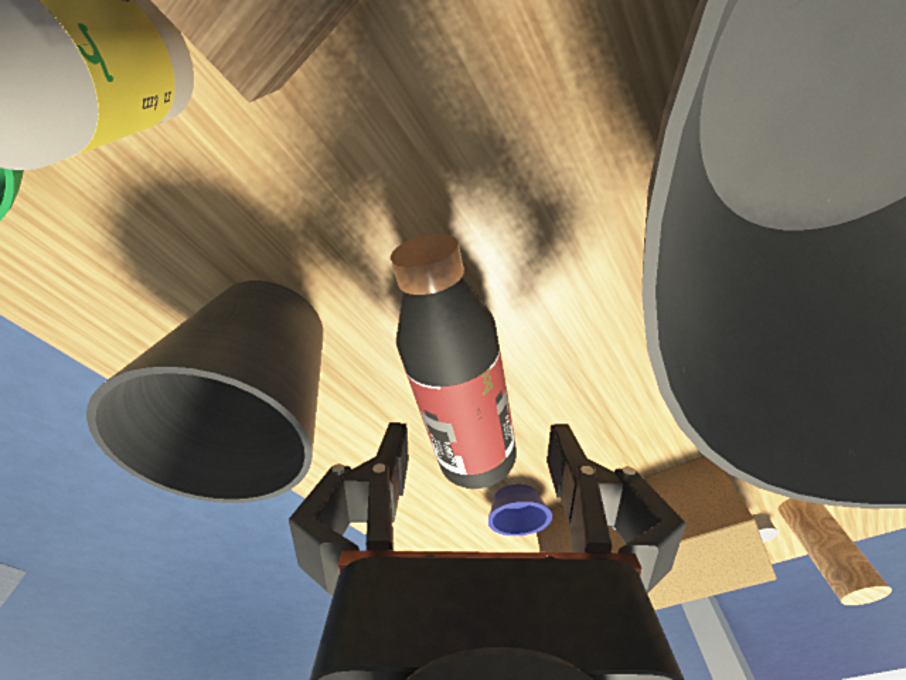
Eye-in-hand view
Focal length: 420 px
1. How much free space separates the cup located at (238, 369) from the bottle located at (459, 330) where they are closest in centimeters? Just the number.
3.9
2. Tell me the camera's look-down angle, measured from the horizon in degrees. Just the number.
53
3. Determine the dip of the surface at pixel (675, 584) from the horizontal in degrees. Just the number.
0
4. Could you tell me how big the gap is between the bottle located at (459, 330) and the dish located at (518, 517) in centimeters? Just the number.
7.0
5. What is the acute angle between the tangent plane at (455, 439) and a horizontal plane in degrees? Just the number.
15
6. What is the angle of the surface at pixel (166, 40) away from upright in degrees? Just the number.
1
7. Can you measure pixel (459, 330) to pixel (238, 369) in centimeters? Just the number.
8.7
